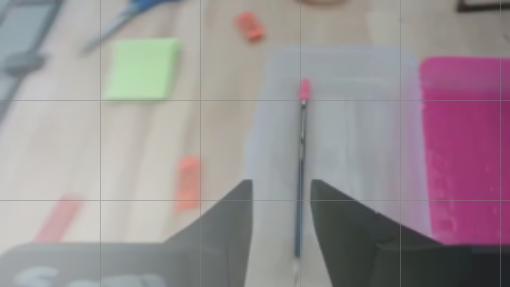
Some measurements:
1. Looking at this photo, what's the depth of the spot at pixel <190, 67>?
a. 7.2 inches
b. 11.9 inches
b
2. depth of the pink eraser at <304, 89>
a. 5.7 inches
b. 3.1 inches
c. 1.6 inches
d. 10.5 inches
d
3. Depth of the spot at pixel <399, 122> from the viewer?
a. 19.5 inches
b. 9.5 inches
b
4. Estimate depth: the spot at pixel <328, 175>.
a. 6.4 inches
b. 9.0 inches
b
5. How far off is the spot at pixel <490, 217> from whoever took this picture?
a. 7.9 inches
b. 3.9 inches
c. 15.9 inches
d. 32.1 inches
a
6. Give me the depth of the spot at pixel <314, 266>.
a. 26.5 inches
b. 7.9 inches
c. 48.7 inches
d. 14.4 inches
b
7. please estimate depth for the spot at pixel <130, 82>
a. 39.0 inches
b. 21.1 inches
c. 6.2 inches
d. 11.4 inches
d
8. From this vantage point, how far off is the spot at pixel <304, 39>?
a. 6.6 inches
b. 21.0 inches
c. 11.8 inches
c
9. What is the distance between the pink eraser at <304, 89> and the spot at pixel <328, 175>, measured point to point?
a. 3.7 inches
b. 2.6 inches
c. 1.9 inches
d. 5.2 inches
a
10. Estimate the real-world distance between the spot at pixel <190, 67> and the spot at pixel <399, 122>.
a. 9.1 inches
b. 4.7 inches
a
